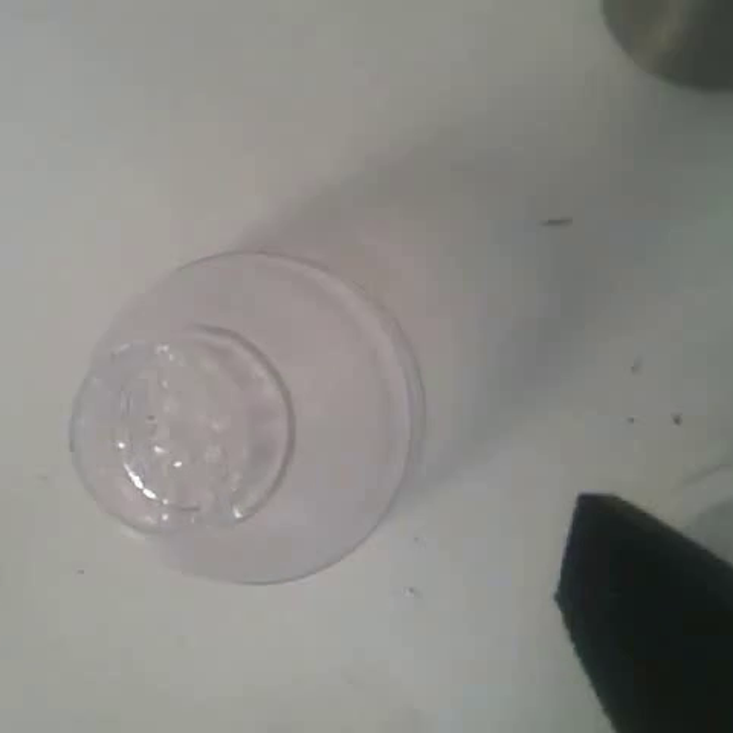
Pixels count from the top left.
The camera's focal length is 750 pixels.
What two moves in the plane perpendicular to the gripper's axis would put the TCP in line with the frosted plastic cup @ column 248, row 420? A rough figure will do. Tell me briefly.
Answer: It's 6 millimeters to the left and 28 millimeters down.
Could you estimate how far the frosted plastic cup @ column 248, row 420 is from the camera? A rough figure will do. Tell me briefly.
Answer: Its depth is about 216 millimeters.
